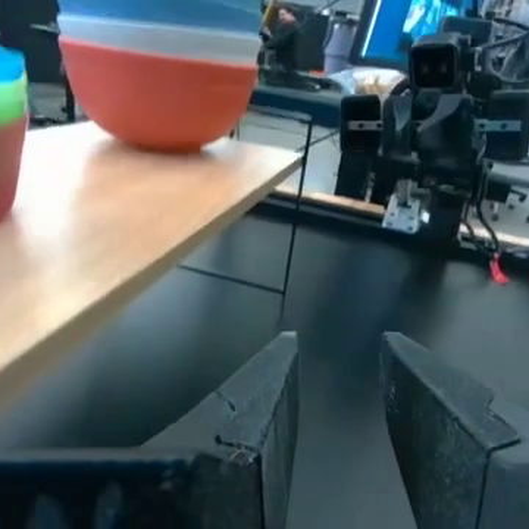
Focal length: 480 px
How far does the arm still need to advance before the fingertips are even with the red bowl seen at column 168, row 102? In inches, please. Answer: 10 in
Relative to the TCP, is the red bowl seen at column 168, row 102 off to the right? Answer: No
